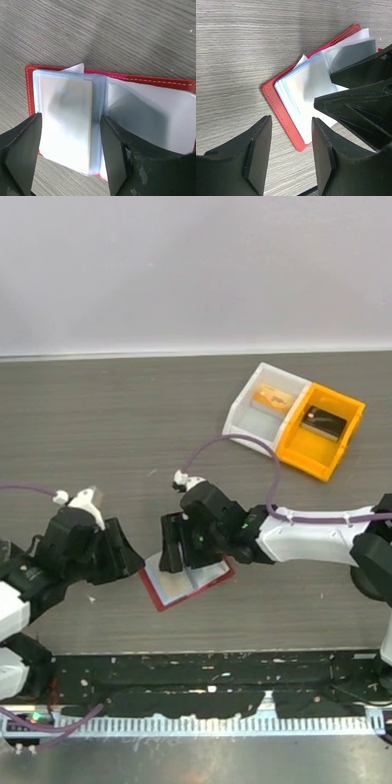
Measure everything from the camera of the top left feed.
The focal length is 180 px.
> how much do we shift the wrist sideways to center the fingers on the holder located at [151, 114]
Report lengths in centimeters. Positive means right.
+6.2
